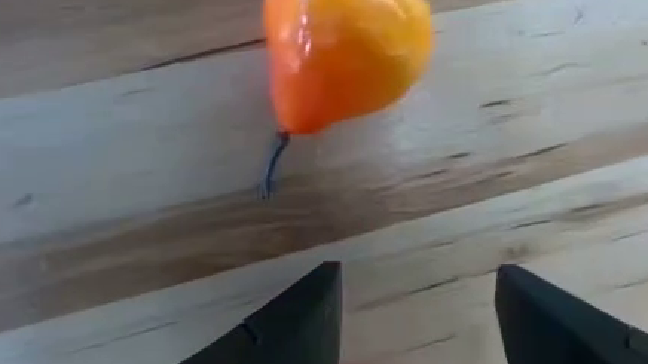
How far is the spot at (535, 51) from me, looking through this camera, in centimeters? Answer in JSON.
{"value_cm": 10.9}
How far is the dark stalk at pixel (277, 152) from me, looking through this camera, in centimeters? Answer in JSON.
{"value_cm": 10.3}
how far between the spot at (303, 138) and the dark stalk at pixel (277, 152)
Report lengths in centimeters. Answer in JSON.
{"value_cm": 0.7}
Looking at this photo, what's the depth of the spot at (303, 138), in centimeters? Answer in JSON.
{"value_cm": 10.5}
